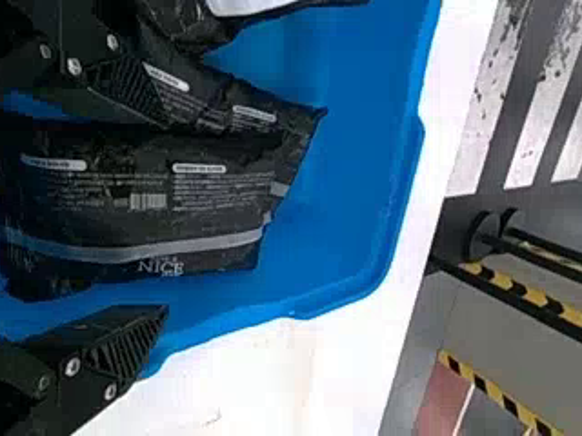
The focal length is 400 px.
Operator: Give the pixel coordinates of a black packet. It may not be in the frame, in which case answer unknown.
Robot: (133, 198)
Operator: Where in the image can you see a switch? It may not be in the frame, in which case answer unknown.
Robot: unknown
